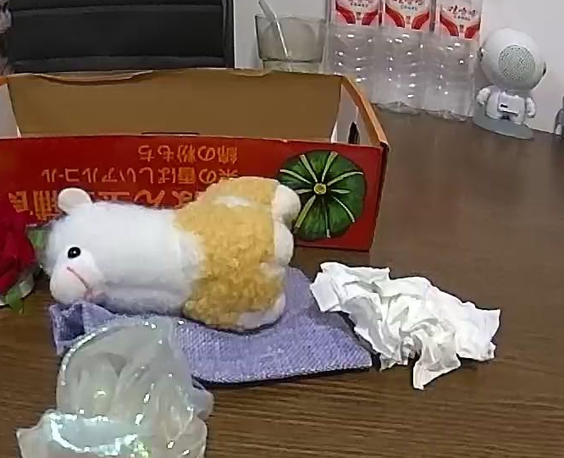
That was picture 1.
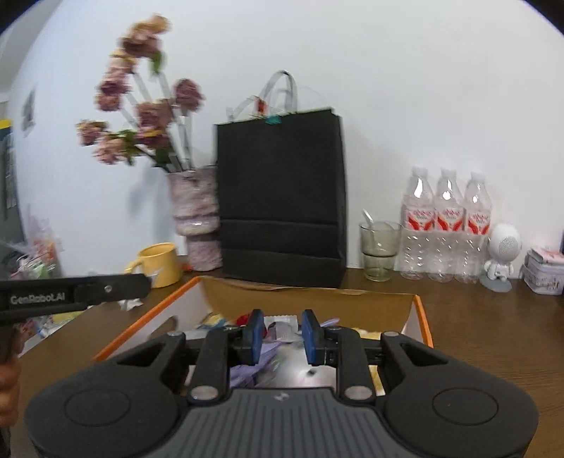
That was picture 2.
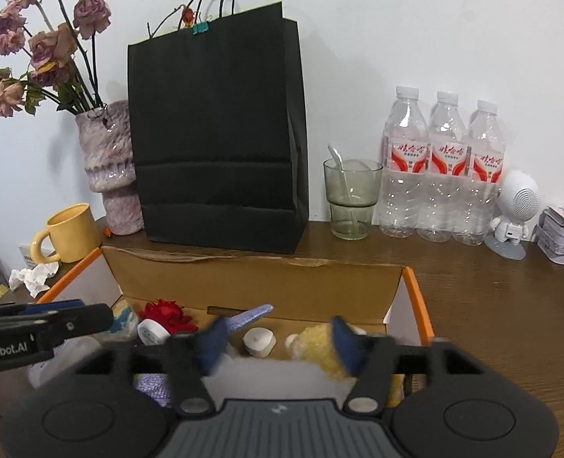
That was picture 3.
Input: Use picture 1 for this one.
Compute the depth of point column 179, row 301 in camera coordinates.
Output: Approximately 287 mm.
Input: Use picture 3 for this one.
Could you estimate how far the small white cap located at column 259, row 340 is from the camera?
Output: 235 mm.
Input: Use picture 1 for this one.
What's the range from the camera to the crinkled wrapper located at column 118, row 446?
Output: Estimated at 169 mm.
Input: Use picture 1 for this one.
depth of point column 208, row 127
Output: Approximately 599 mm.
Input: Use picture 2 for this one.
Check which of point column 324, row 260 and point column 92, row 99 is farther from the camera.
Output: Point column 92, row 99 lies farther out.
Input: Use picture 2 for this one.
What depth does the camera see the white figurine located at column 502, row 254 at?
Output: About 386 mm from the camera.
